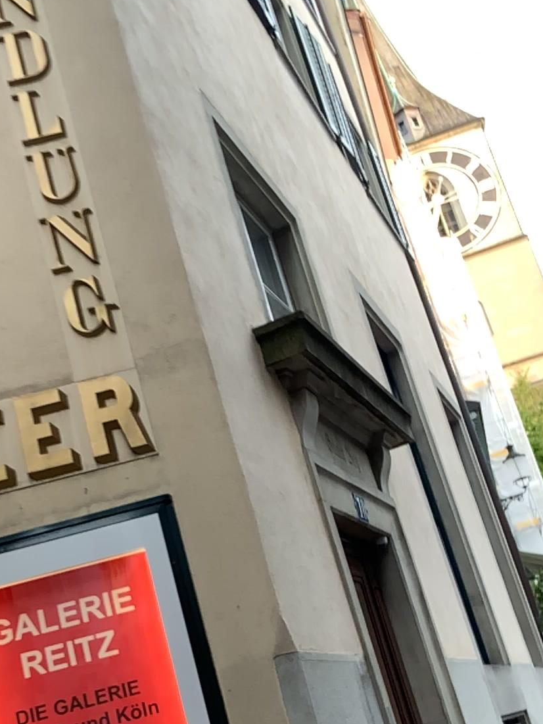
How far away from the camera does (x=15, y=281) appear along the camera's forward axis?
4.37m

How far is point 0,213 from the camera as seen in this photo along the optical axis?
448 centimetres

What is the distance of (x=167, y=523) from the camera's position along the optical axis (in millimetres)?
3972

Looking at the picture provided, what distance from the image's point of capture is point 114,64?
490 cm

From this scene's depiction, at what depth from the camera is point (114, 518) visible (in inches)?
157

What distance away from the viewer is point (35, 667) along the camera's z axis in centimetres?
386

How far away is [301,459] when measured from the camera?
16.1ft

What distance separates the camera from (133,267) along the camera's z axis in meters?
4.39

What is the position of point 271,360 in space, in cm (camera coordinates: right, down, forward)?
(0, 0, 492)

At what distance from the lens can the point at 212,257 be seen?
4.97 metres

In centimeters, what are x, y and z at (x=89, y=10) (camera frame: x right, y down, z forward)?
(-84, -162, 503)

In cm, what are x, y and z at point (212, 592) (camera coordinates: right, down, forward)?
(-22, 86, 388)
